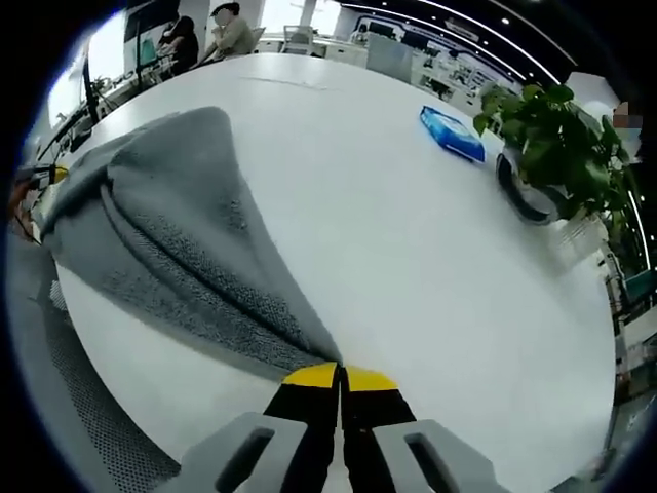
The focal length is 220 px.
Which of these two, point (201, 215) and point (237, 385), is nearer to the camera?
point (237, 385)

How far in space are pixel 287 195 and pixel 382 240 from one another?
9.4 cm

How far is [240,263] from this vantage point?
0.125 meters

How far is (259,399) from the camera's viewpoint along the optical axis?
10.6 centimetres

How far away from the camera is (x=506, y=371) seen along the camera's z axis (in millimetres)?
144

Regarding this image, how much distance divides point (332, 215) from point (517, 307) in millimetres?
236

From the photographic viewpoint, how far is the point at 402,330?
0.148 meters

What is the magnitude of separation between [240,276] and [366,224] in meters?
0.117

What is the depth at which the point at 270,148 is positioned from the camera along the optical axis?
22.0 centimetres

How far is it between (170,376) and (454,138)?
0.499 meters

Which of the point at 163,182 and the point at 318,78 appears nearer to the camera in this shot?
the point at 163,182

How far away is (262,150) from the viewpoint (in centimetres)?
21.6

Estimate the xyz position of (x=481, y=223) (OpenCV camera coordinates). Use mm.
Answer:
(192, -52, 239)

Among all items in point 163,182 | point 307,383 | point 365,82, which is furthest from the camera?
point 365,82

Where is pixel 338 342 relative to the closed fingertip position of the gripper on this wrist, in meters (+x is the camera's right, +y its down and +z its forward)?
(-0.011, -0.003, 0.007)

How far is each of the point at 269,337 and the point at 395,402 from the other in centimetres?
7.8

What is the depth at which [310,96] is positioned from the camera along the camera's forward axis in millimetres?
340

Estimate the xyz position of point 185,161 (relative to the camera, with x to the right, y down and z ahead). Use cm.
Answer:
(-13.7, -9.1, 14.4)

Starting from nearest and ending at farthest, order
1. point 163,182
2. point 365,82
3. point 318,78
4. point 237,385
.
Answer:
point 237,385
point 163,182
point 318,78
point 365,82

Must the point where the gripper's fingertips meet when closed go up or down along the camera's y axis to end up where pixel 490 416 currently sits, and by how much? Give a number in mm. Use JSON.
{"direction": "down", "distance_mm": 82}

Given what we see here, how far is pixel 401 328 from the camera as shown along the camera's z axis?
148mm

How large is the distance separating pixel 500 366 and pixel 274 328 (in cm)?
20.3

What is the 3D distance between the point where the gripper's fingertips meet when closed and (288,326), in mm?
44

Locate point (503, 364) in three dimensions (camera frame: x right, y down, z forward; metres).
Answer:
(0.161, 0.098, 0.147)

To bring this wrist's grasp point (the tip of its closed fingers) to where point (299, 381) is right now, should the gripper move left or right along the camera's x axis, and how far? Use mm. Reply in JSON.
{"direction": "left", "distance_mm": 28}

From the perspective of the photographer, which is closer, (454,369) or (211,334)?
(211,334)

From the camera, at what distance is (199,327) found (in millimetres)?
112
